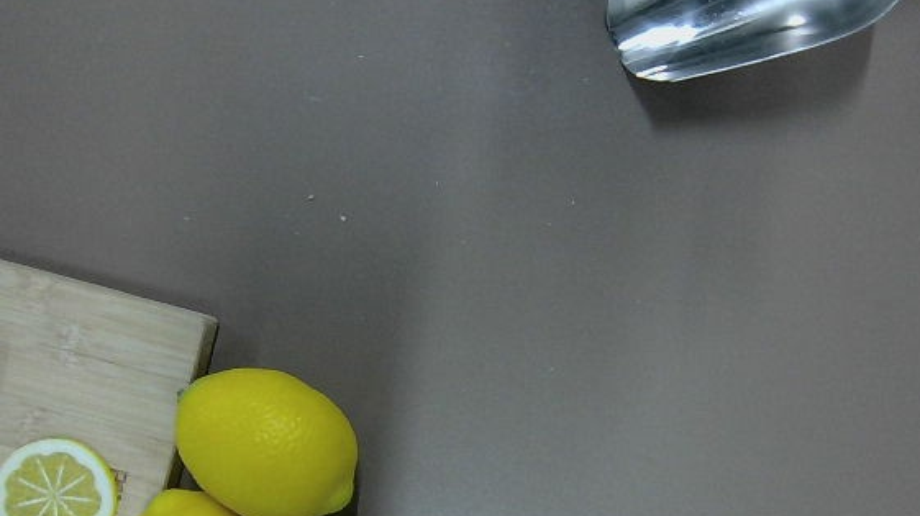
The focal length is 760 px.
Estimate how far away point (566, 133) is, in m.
0.40
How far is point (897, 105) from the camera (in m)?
0.40
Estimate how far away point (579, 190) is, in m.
0.40
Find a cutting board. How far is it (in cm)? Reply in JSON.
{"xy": [95, 359], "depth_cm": 37.5}
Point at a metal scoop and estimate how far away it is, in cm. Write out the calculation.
Pixel: (686, 17)
Opposite edges: (607, 20), (876, 20)
Apparent span = 876 - 607 = 269 px
Actual span ≈ 12.8 cm
Depth = focal length × actual span / apparent span = 760 × 12.8 / 269 = 36.2 cm
